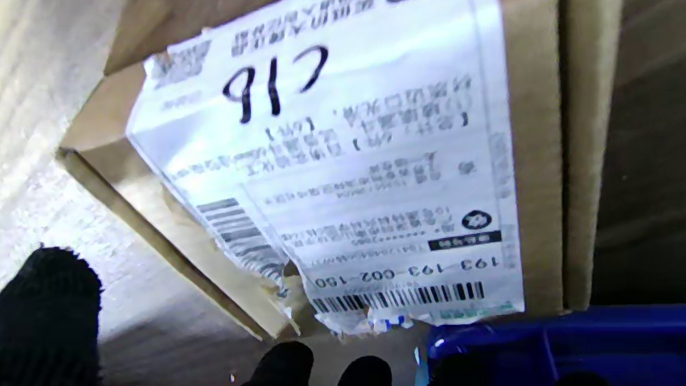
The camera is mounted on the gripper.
Query: Tell me how far into the scene the spot at pixel (x=79, y=356) sits, measured from the camera.
[A] 63 mm [B] 173 mm [C] 38 mm [D] 104 mm
Result: A
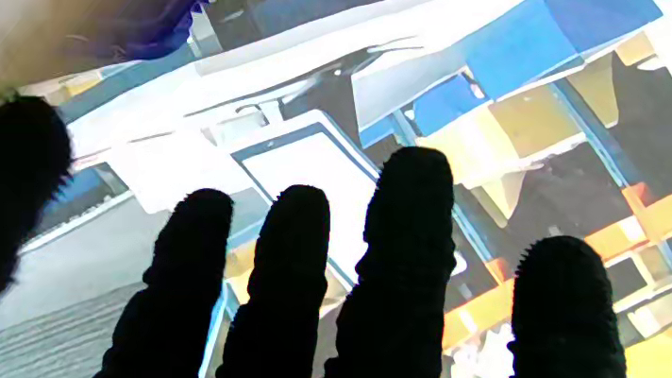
Query: Tell me how far into the scene the spot at pixel (x=517, y=37) sits, measured from the camera.
[A] 218 mm [B] 444 mm [C] 907 mm [D] 1852 mm
Result: B
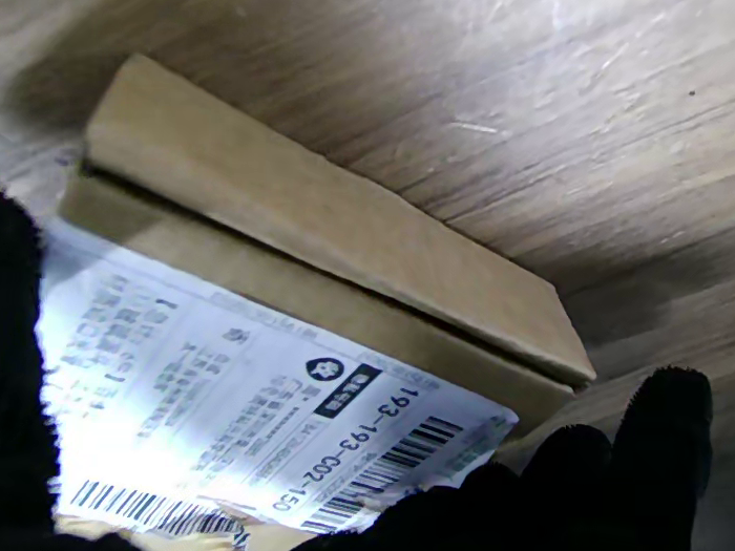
Query: Tell me how far into the scene the spot at pixel (x=301, y=352) sits, measured from the camera.
[A] 62 mm [B] 100 mm [C] 160 mm
Result: B
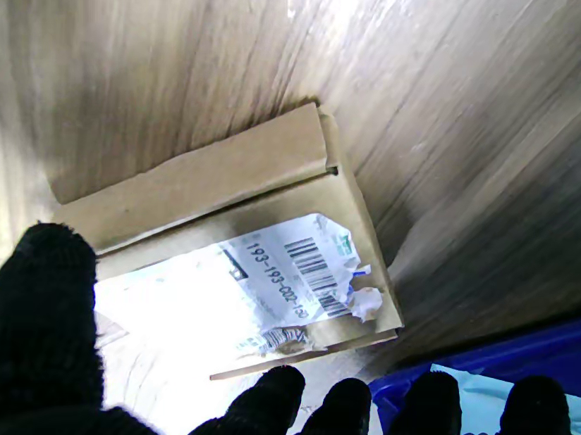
Query: Tell me how far into the scene the spot at pixel (x=423, y=272) sits, measured from the camera.
[A] 91 mm [B] 405 mm [C] 192 mm
Result: C
